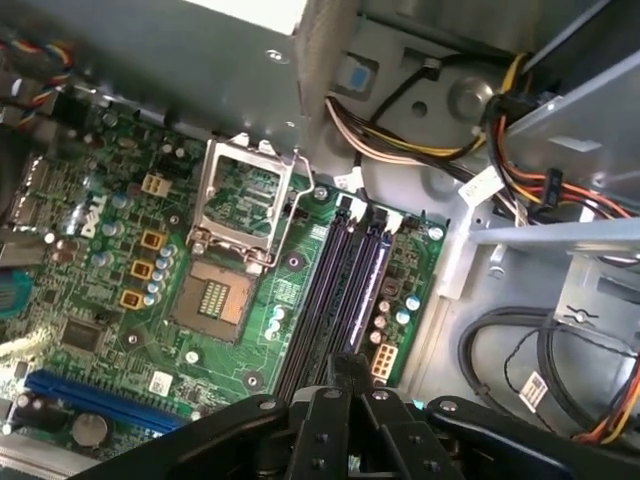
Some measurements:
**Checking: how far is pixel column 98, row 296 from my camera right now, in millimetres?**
Approx. 234 mm

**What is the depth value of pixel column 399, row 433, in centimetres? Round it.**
Approx. 9 cm

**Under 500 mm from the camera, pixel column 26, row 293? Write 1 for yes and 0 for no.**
1

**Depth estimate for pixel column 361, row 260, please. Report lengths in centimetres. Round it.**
Approx. 23 cm

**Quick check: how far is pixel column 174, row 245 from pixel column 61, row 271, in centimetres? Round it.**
Approx. 7 cm

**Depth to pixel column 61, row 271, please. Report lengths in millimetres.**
Approx. 233 mm

